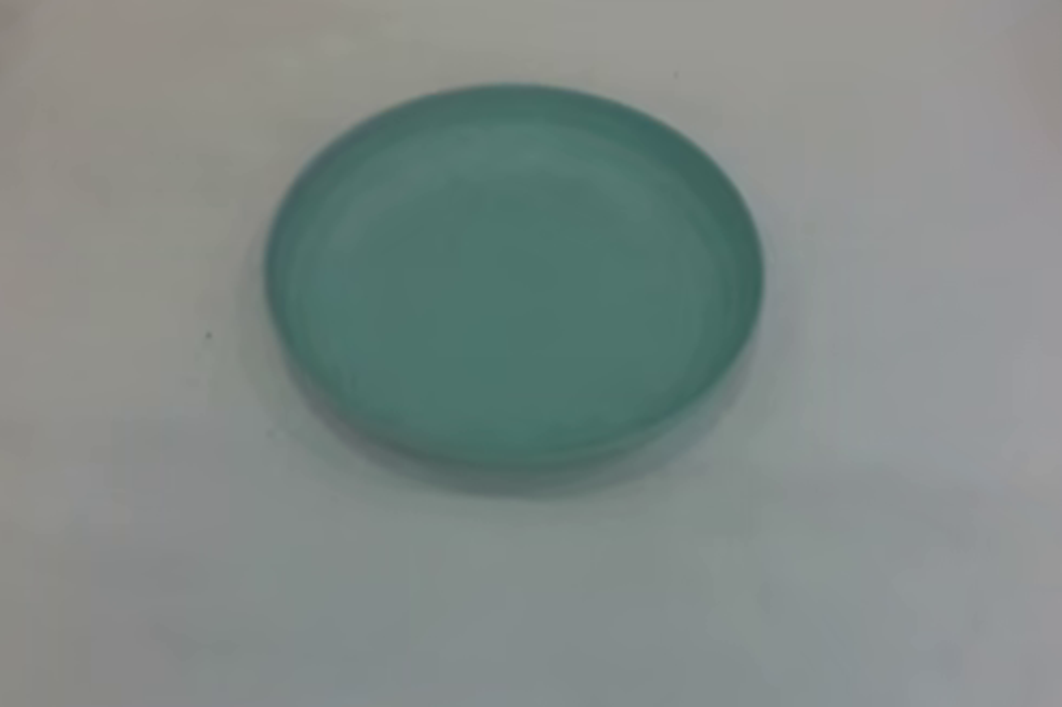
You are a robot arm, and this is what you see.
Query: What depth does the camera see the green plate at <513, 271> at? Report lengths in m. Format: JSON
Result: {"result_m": 0.551}
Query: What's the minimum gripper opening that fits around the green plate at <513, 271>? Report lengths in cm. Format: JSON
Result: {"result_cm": 20.1}
